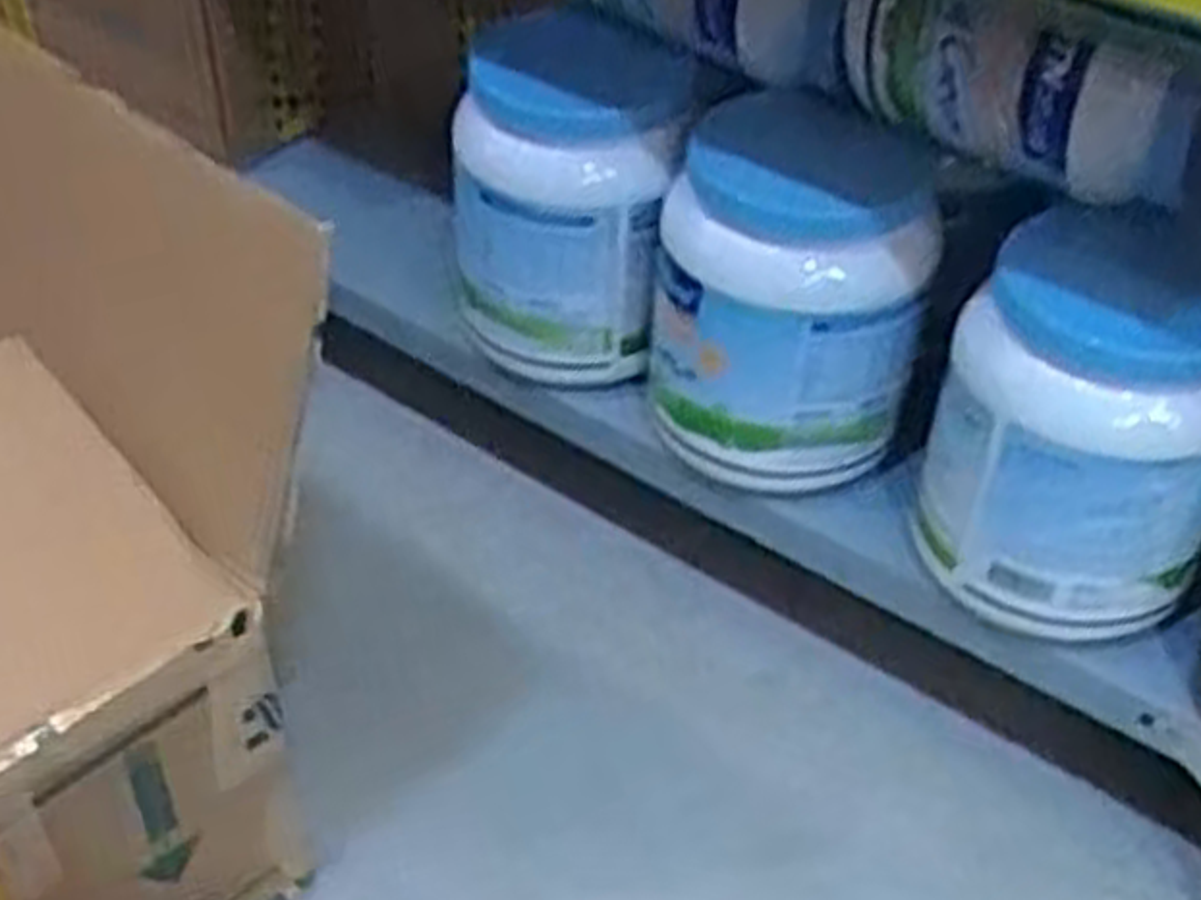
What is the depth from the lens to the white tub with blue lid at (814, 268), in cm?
79.1
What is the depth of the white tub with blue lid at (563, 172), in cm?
85.2
